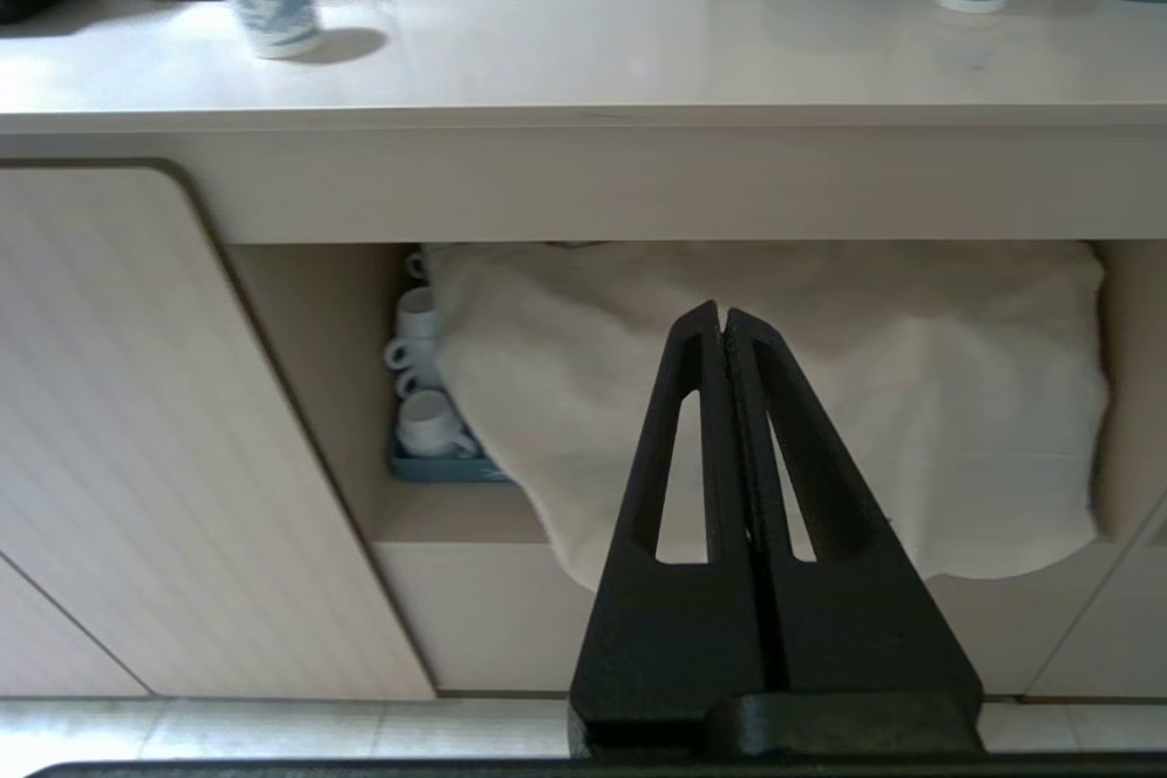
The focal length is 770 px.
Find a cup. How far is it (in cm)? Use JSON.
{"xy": [428, 427], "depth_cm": 83.9}
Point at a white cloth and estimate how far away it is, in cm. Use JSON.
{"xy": [940, 333], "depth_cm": 74.3}
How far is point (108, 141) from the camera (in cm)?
50.0
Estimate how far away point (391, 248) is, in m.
0.872
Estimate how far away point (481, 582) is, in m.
0.868
